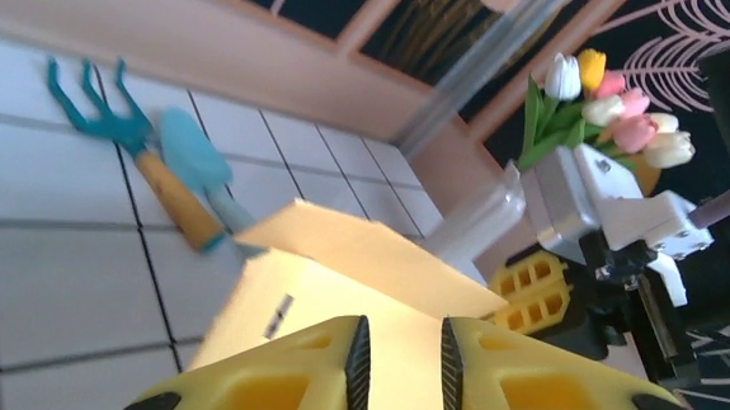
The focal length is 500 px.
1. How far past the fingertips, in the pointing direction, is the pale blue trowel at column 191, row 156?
35.3 centimetres
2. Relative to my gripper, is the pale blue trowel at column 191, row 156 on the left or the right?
Left
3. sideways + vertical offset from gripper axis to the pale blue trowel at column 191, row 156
Left: 20.0 centimetres / down: 13.8 centimetres
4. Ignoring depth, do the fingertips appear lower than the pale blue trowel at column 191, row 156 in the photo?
Yes
